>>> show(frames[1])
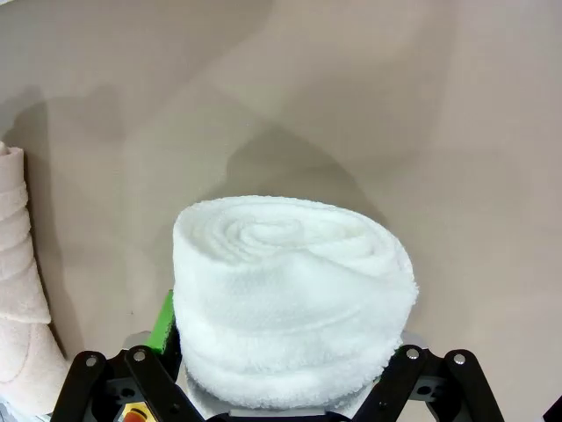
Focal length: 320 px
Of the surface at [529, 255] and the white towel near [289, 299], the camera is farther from the surface at [529, 255].
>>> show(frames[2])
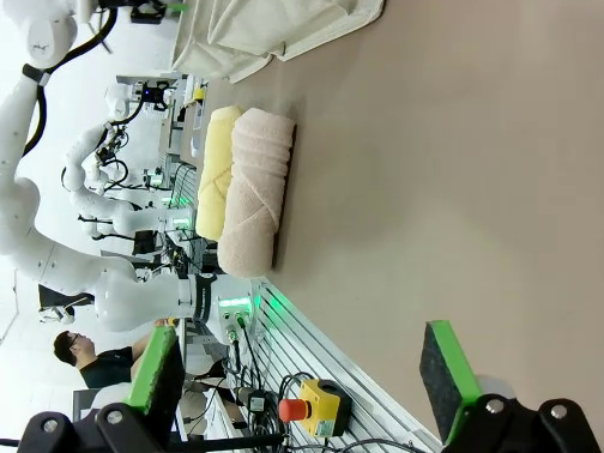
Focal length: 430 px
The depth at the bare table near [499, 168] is 25 cm.
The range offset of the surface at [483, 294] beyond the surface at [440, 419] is 14 cm.
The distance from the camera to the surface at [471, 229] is 27 cm.
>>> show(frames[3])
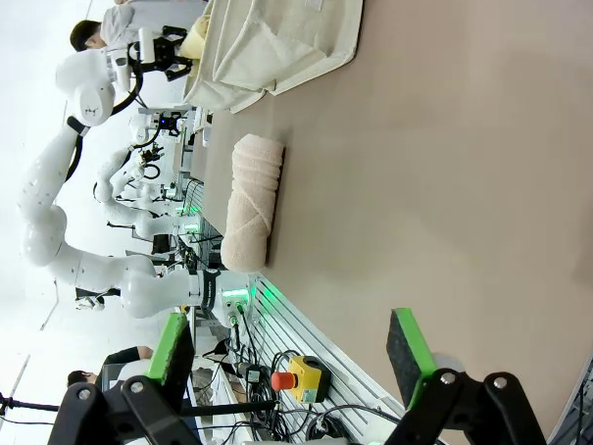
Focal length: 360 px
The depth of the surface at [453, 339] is 24 cm.
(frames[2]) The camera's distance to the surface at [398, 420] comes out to 54 cm.
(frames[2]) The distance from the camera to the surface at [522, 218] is 23 cm.
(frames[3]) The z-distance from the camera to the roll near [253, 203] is 54 cm.
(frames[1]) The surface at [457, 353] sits 9 cm from the camera.
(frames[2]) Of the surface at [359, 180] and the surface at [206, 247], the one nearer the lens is the surface at [359, 180].
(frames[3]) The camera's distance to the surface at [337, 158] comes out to 41 cm.
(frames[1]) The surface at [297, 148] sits 13 cm from the camera.
